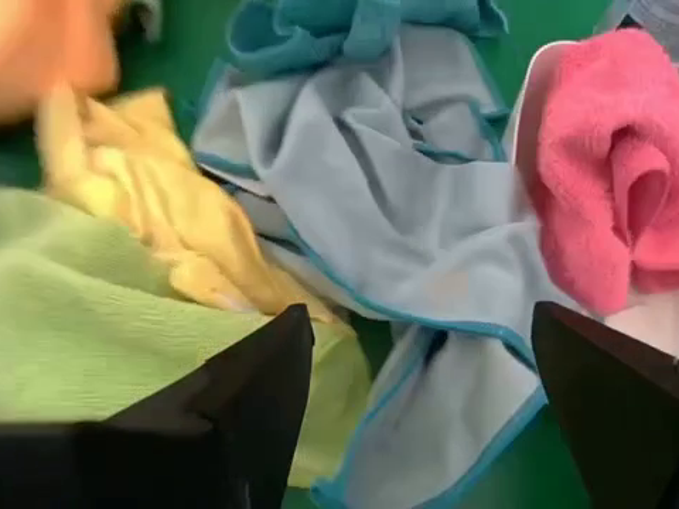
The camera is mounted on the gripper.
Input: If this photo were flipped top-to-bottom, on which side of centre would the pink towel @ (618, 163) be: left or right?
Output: right
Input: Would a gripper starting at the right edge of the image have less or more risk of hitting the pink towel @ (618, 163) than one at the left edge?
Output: more
